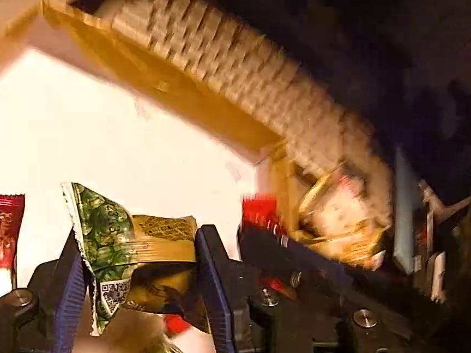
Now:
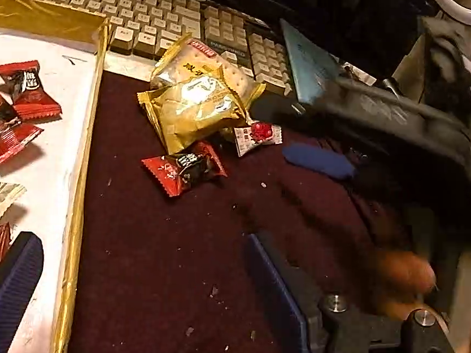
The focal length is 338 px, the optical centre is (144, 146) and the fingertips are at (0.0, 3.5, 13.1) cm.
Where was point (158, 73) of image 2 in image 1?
[308, 208]
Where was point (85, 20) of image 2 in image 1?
[262, 133]
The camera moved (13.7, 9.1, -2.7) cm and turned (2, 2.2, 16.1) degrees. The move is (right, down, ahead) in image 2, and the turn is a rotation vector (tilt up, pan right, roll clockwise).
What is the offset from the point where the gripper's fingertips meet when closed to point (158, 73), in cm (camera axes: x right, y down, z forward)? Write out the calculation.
Match in image 1: (308, 208)
Lens distortion: too large to triangulate
Depth: about 30.5 cm
Right of the camera = (x - centre x) * depth / focal length = (158 - 144) * 30.5 / 338 = 1.3 cm
Down from the camera = (y - centre y) * depth / focal length = (73 - 146) * 30.5 / 338 = -6.6 cm
Offset = (right, down, depth) - fingertips = (1.3, -6.6, 30.5) - (0.0, 3.5, 13.1) = (1.3, -10.1, 17.4) cm
Is that point where the fingertips would close? no
